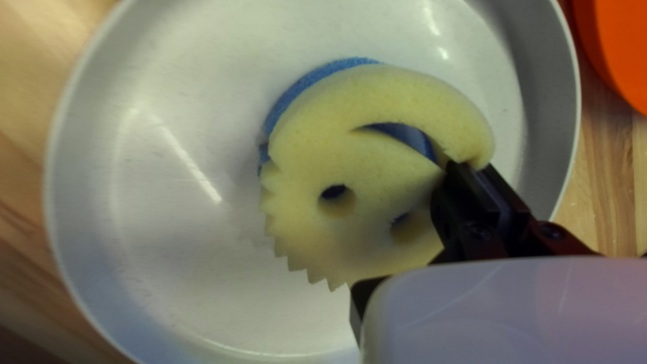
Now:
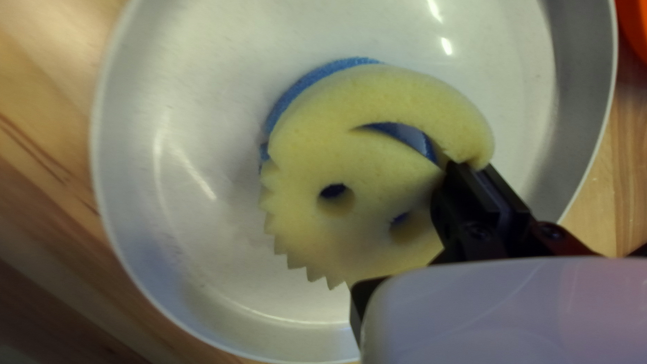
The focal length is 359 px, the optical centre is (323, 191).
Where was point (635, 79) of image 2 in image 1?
[608, 107]
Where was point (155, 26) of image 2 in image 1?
[107, 89]
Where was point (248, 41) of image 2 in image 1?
[204, 95]
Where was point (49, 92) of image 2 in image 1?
[9, 153]
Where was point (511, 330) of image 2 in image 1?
on the gripper
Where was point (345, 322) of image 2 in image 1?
[321, 352]
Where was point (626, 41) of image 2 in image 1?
[596, 71]
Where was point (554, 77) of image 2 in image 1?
[522, 110]
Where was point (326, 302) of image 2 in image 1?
[300, 335]
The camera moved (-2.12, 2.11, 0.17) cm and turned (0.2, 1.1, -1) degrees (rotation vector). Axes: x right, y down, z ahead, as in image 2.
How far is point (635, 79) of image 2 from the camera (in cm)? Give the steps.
Match in image 1: (608, 107)
Lens distortion: small
Corrected for the turn = (608, 107) rotated by (-0.2, -1.1, 1) degrees = (598, 114)
Disparity in x = 598 - 635 = -37 px
Pixels from centre = 598 - 323 = 275 px
Depth = (focal length * move right - pixels from centre * move ahead) / disparity = (359 * (-2.12) - 275 * 0.17) / (-37) = (-761.08 - 46.75) / (-37) = -807.83 / (-37) = 21.8 cm
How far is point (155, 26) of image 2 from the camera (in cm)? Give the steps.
Match in image 1: (107, 89)
Lens distortion: small
Corrected for the turn = (107, 89) rotated by (-0.2, -1.1, 1) degrees = (100, 85)
Disparity in y = 85 - 26 = 59 px
Pixels from centre = 85 - 191 = -106 px
Depth = (focal length * move down - pixels from centre * move ahead) / disparity = (359 * 2.11 - (-106) * 0.17) / 59 = (757.49 - (-18.02)) / 59 = 775.51 / 59 = 13.1 cm
